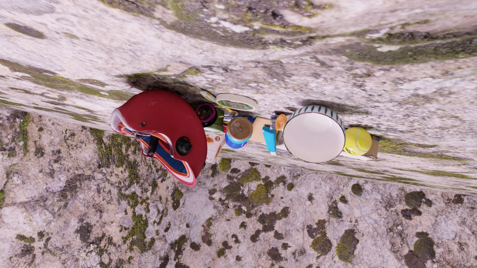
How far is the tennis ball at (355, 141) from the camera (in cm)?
76.2
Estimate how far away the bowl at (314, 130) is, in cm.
66.1
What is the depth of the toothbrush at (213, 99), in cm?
77.2
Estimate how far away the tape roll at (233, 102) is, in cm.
72.2
